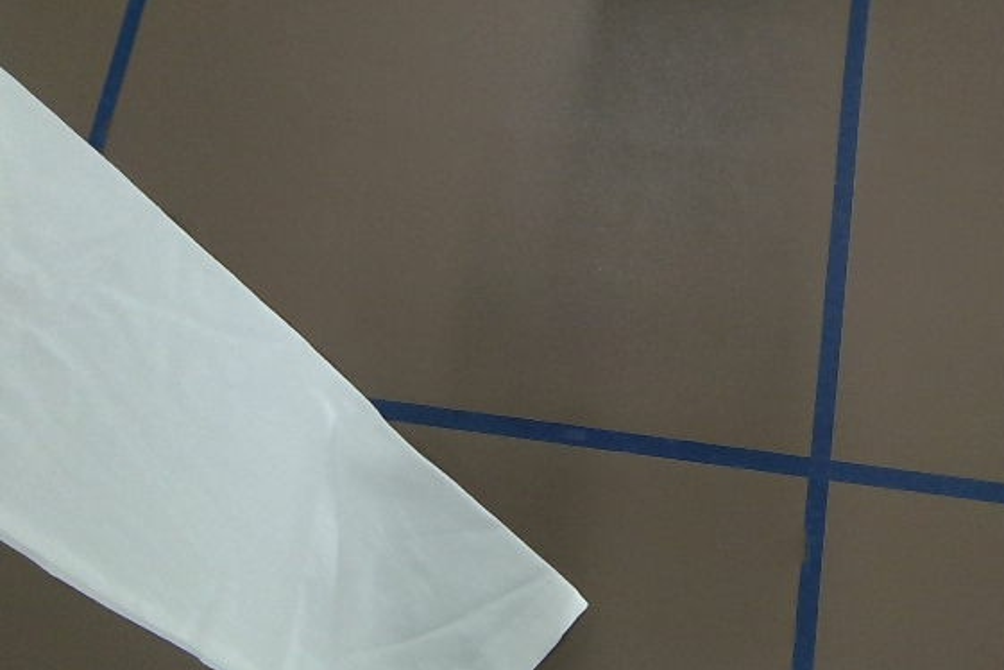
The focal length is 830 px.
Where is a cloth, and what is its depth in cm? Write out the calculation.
Location: (201, 477)
Edge pixels: (73, 585), (299, 335)
Apparent size = sqrt((299 - 73)**2 + (585 - 335)**2) = 337 px
Real size ~ 16.0 cm
Distance = focal length * real size / apparent size = 830 * 16.0 / 337 = 39.4 cm
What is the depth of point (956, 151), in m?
0.431
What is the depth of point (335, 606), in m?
0.394
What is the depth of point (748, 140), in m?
0.435
